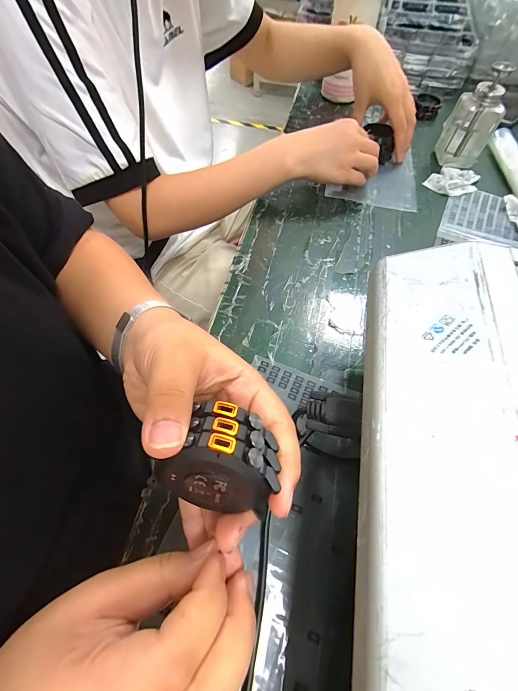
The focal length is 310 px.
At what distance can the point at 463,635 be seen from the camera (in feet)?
0.340

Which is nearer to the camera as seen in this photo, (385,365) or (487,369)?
(487,369)

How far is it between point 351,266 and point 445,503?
0.297 meters

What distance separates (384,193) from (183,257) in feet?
1.210

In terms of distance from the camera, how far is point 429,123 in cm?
57.0

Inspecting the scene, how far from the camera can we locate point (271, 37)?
0.554 metres

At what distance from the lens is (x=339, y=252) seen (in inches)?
15.20

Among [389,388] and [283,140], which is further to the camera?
[283,140]

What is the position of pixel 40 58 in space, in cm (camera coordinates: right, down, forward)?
(-21.5, -28.2, 30.6)

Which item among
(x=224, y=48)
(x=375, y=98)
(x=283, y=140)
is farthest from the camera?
(x=224, y=48)

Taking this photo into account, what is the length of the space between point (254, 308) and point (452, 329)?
8.05 inches

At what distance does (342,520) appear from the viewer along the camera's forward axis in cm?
23.4

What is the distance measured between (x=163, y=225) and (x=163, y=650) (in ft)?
1.421

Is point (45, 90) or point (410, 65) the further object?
point (410, 65)

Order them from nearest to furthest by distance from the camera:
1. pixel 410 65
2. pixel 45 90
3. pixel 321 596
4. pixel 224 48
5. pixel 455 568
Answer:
1. pixel 455 568
2. pixel 321 596
3. pixel 45 90
4. pixel 224 48
5. pixel 410 65

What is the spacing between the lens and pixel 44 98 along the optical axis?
1.075 ft

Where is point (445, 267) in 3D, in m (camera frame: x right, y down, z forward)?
(0.112, -0.047, 0.186)

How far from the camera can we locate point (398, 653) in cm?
10.8

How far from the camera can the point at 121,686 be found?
9.7cm

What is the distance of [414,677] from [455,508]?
0.056 m

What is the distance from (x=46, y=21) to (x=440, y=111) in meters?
0.624

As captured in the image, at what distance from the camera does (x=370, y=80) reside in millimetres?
438

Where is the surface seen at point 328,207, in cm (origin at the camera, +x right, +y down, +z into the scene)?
(9.7, -19.1, 43.2)
